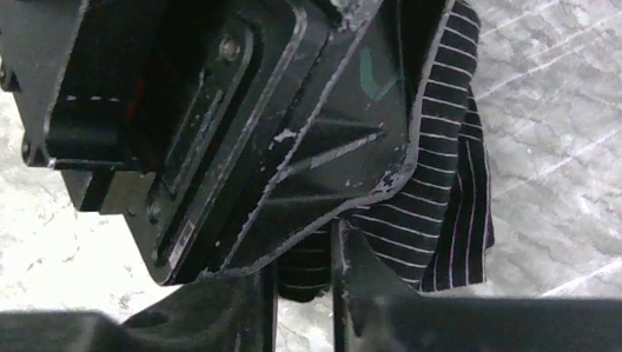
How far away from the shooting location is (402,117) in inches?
4.59

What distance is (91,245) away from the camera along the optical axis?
19.3 cm

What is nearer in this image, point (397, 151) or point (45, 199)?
point (397, 151)

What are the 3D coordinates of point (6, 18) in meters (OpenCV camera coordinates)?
(-0.053, -0.027, 0.089)

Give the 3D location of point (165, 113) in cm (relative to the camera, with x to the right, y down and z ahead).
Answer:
(-2.4, -1.0, 8.4)

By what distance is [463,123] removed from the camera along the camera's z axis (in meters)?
0.165

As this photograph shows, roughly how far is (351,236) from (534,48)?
10.9 centimetres

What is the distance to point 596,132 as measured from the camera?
6.95 inches

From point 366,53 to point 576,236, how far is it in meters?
0.124

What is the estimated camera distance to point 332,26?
67mm

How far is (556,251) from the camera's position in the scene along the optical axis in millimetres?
177

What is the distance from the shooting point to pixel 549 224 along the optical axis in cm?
17.7

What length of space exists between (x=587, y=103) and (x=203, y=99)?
6.02 inches

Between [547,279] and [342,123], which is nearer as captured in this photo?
[342,123]

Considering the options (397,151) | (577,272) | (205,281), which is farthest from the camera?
(577,272)

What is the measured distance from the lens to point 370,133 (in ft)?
0.372

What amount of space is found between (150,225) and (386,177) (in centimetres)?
6.6

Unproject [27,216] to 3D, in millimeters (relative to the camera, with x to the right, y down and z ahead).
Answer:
(-106, 15, 195)

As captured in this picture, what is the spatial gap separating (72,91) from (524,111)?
15.3 cm

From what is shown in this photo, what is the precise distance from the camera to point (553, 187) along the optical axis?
17.7 cm

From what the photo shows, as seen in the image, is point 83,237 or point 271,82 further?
point 83,237

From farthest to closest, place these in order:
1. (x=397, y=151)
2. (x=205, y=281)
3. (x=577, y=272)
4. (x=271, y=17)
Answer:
(x=577, y=272) → (x=397, y=151) → (x=205, y=281) → (x=271, y=17)
